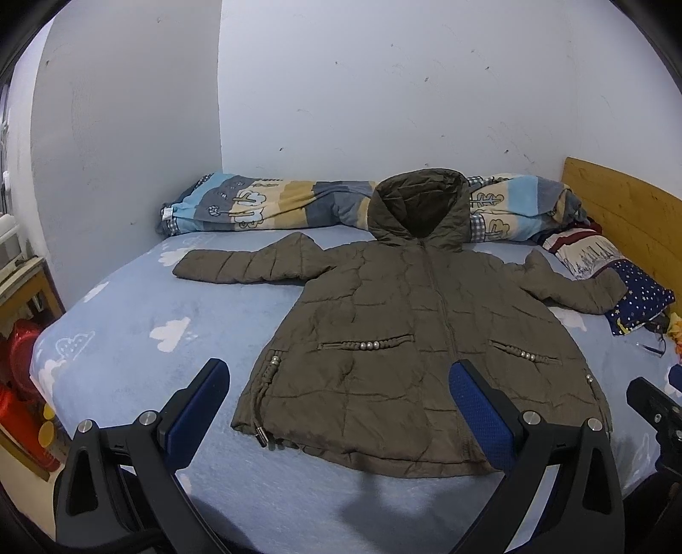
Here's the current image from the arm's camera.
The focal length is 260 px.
> How much further from the camera does the bed located at (128, 341) appear to be than the surface at (394, 471) in mm?
166 mm.
> How far from the camera would you say the surface at (473, 100) is in mm?
900 mm.
> Check whether the distance from the camera to the surface at (169, 340) exceeds 190 mm.
Yep.
> Compare the depth of the surface at (358, 118) and the surface at (146, 149); which is closer to the camera?
The surface at (146, 149).
> Distance of the surface at (149, 189) from the lens in mm?
762 mm.
